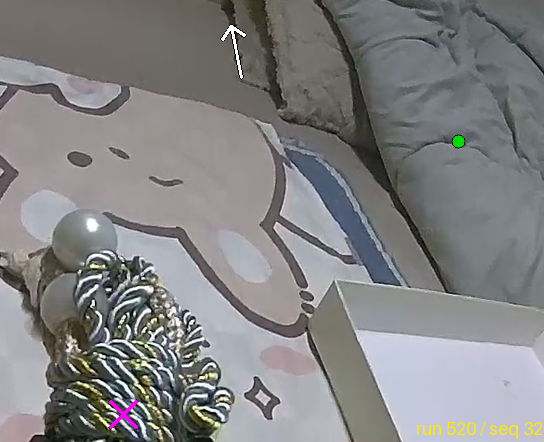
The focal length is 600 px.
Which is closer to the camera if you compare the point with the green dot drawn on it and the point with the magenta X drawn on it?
The point with the magenta X drawn on it.
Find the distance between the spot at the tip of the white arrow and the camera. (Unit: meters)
1.113m.
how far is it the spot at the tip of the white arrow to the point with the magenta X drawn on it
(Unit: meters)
1.073m.
